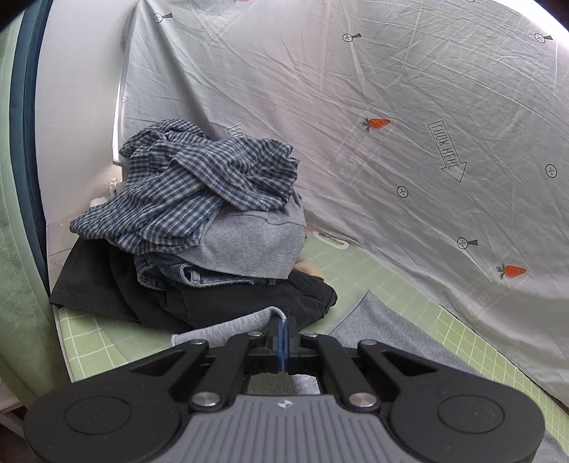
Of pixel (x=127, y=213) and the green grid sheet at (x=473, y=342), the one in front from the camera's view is pixel (x=127, y=213).
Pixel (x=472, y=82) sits 0.382 m from the camera.
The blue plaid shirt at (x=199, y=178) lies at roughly 0.335 m from the camera.
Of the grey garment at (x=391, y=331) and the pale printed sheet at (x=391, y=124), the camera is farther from the pale printed sheet.
